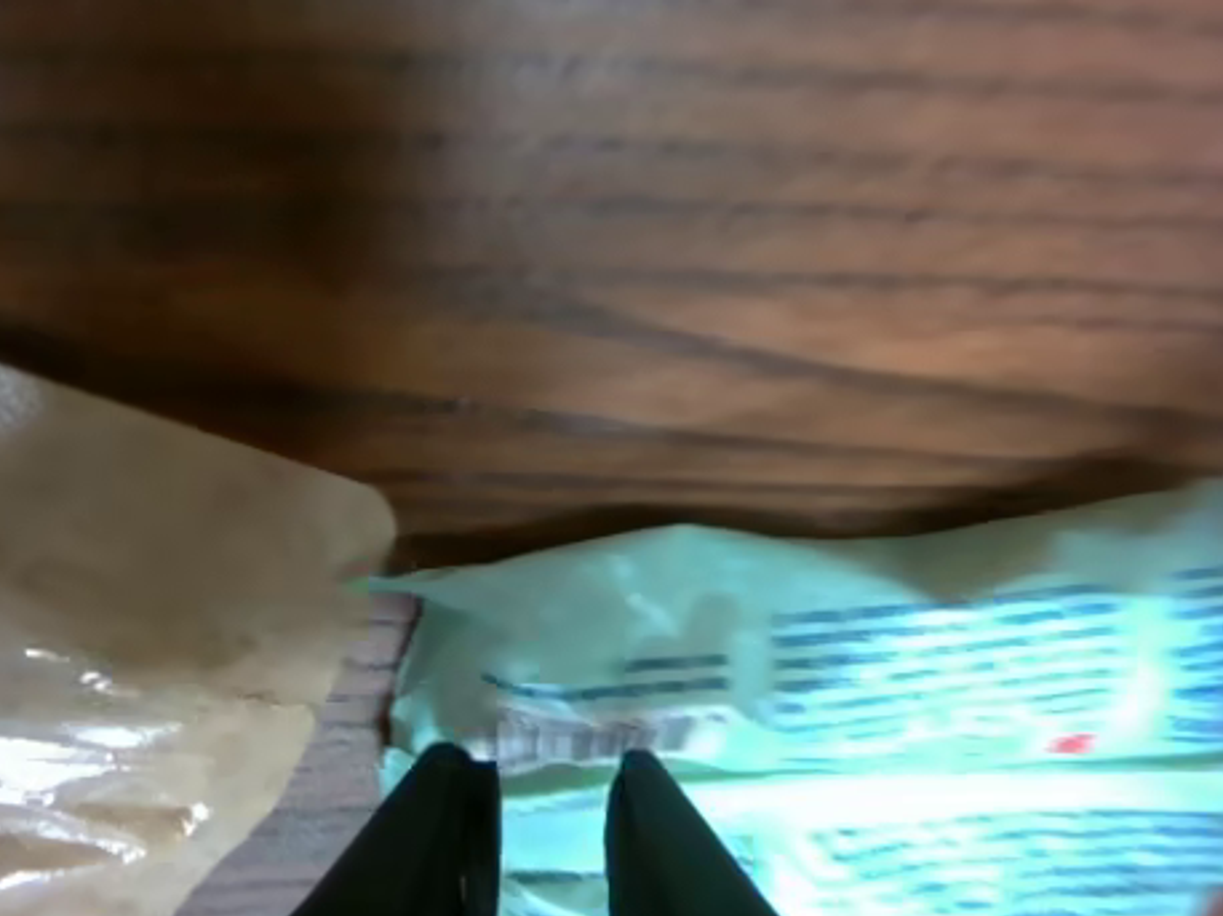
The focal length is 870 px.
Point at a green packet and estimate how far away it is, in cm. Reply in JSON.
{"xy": [1136, 631], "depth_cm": 10.2}
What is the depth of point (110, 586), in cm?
8.7
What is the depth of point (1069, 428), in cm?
11.9
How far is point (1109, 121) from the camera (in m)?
0.10
